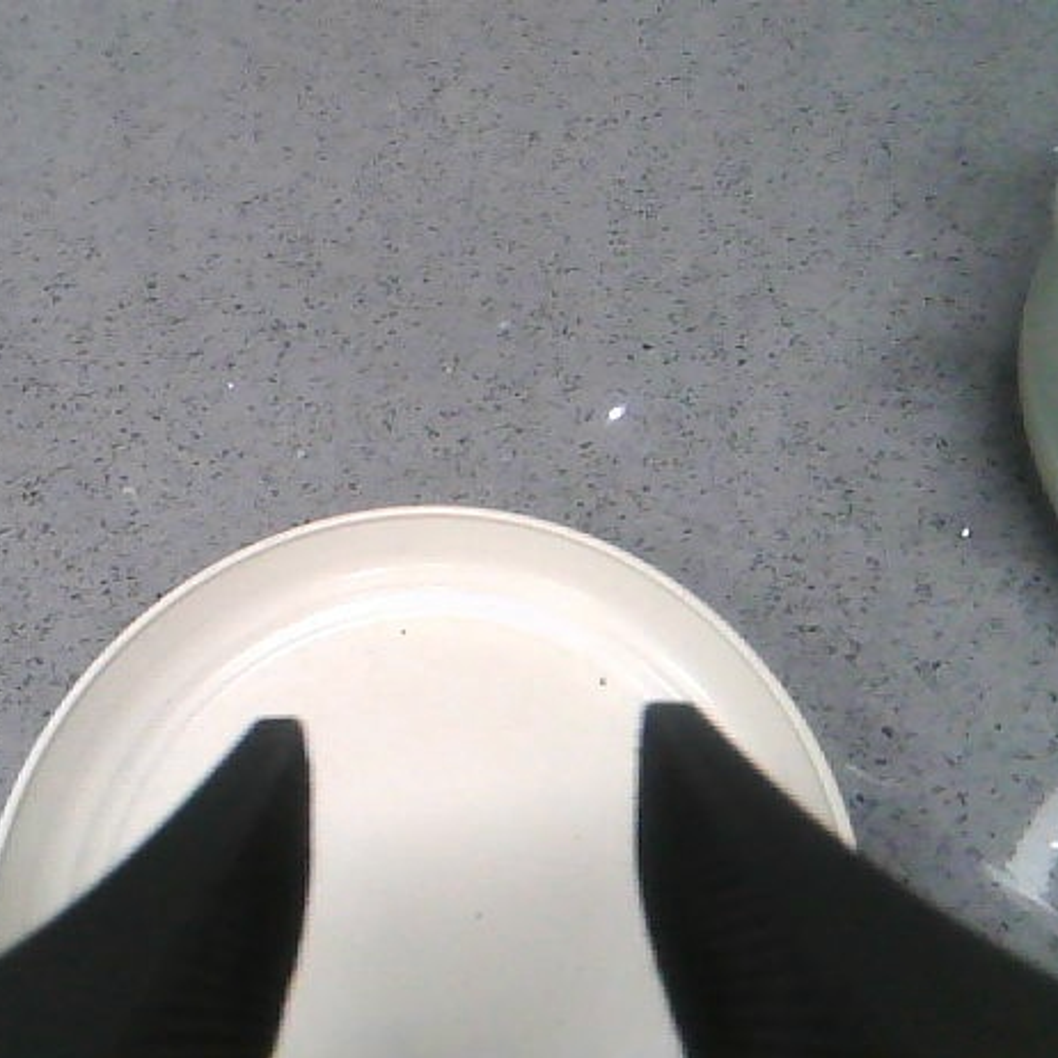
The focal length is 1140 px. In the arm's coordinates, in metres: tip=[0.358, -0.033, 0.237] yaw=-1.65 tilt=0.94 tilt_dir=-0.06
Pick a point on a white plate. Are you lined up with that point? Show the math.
White plate: at (468, 662)
Spot straight below the gripper: (469, 1020)
Error right in the image ≈ -0.001 m
Error up in the image ≈ 0.087 m
Image right, in the arm's axes = (cos(yaw), sin(yaw)) = (cos(-1.65), sin(-1.65)) = (-0.079, -0.997)
Image up, in the arm's axes = (-sin(yaw), cos(yaw)) = (0.997, -0.079)
Move = error right × image right + error up × image up = -0.001 × (-0.079, -0.997) + 0.087 × (0.997, -0.079) = (0.087, -0.006) m
Goal = tip + move = (0.358, -0.033) + (0.087, -0.006) = (0.445, -0.039) m
Length of the move = √(0.087² + (-0.006)²) = 0.087 m
Lined up (within 0.02 m)? 0.087 ≥ 0.02, so no
